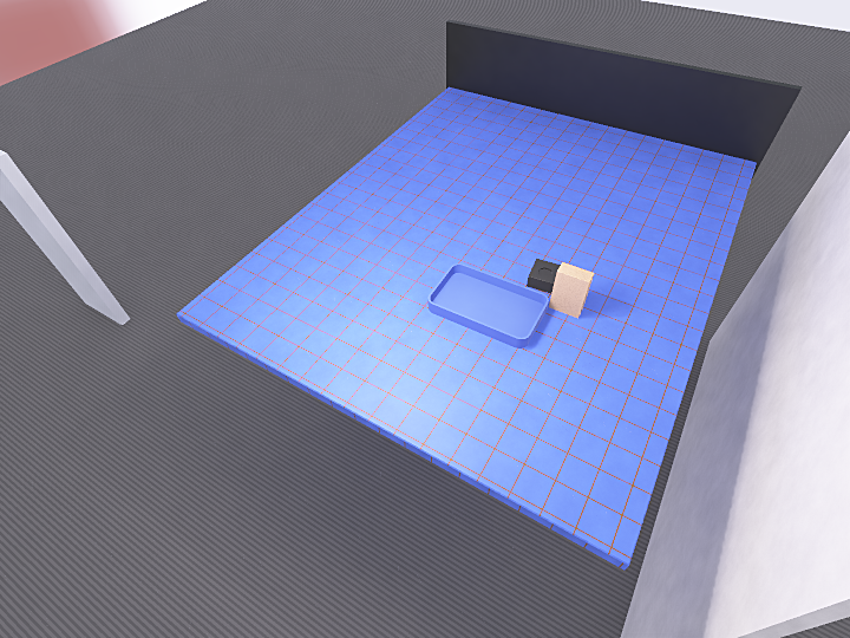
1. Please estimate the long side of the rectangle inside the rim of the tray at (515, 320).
23.2cm
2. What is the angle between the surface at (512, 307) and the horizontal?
0°
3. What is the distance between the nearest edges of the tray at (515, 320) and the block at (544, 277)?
3.2cm
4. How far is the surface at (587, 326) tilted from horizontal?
0°
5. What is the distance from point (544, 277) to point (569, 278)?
11.5cm
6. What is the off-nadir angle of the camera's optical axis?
40°
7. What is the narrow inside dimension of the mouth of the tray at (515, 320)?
13.6cm
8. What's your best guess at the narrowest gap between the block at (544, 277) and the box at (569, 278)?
1.3cm
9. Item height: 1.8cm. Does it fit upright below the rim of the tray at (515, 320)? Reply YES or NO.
YES
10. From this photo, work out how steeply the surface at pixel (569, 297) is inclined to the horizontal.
90°
